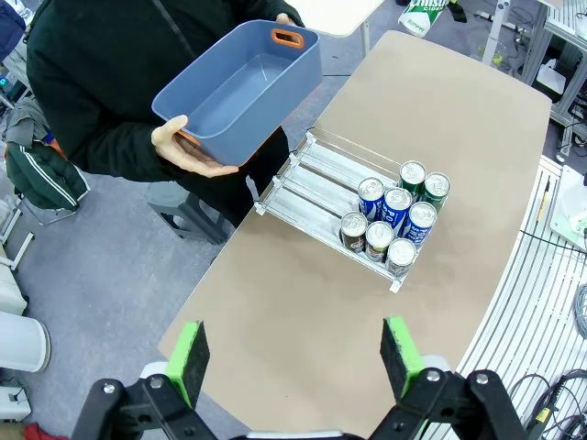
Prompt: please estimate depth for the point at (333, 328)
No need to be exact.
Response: 0.67 m.

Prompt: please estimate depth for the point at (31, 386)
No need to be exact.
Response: 1.61 m.

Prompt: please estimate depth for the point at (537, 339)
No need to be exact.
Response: 0.66 m.

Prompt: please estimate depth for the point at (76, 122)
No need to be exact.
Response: 0.53 m.

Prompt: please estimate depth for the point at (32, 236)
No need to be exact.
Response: 2.05 m.

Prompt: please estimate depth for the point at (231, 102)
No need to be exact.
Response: 0.60 m.

